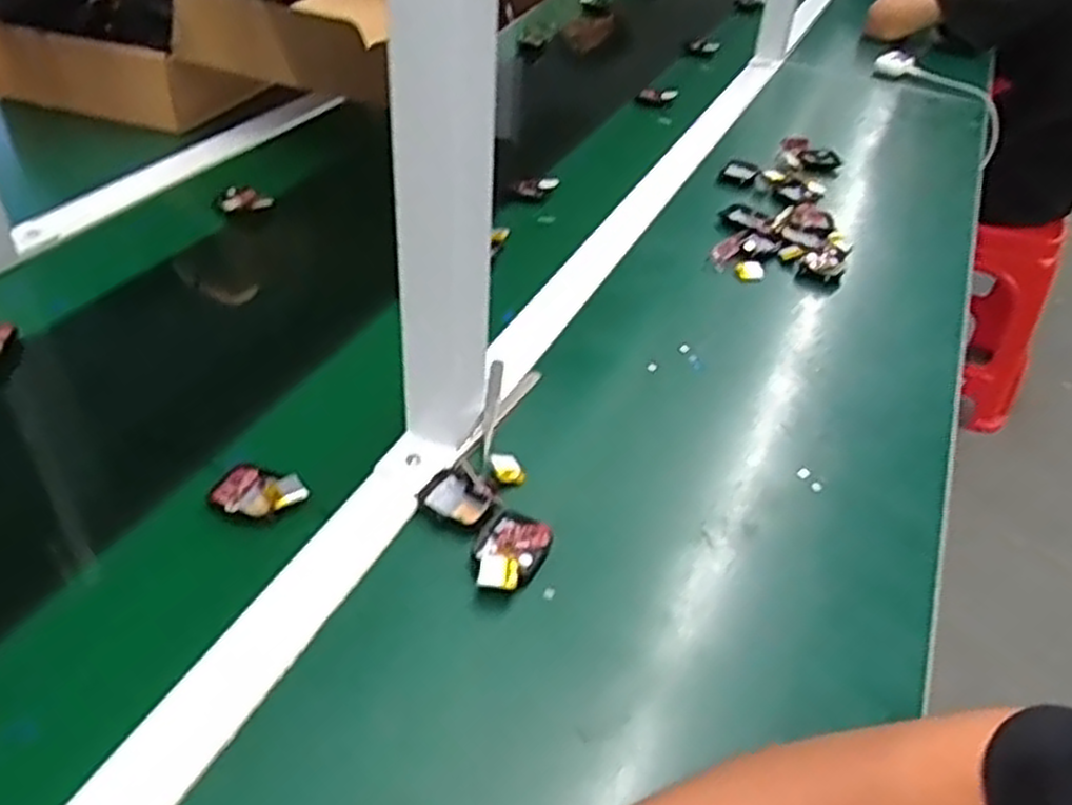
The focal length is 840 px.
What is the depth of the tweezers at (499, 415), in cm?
57.2
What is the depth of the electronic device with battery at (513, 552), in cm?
48.2
